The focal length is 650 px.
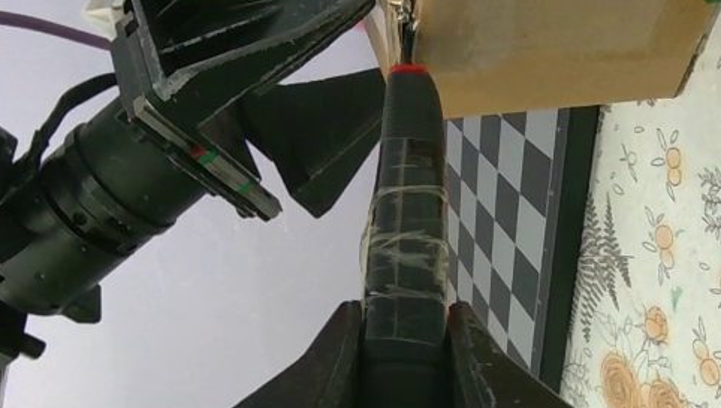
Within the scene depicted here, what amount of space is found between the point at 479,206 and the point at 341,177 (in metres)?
0.198

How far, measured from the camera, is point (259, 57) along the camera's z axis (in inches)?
9.36

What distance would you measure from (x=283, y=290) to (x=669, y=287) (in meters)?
0.652

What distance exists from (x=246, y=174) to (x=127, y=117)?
4.9 cm

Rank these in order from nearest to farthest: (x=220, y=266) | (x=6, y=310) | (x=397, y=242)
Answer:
(x=397, y=242) < (x=6, y=310) < (x=220, y=266)

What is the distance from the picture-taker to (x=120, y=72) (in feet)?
0.917

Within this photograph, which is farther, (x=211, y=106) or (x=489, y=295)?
(x=489, y=295)

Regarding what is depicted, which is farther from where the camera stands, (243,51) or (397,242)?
(243,51)

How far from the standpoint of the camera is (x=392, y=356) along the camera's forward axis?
117mm

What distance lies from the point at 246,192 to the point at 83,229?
2.93 inches

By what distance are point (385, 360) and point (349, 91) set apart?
0.612ft

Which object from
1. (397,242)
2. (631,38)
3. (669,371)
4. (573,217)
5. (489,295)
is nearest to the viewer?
(397,242)

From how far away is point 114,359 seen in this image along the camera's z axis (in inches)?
33.18

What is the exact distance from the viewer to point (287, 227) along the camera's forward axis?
883 mm

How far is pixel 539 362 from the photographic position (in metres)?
0.387

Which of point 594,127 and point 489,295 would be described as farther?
point 489,295

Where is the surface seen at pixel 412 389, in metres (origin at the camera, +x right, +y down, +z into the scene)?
(0.009, 0.033, 0.113)

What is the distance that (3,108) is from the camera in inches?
32.83

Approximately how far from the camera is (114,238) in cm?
29.3

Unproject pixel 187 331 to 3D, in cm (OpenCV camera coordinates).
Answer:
(-22.5, 16.7, 85.9)

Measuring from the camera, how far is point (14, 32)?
32.97 inches

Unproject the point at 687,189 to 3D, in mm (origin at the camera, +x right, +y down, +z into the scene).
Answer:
(137, -6, 261)

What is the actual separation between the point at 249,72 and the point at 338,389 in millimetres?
170
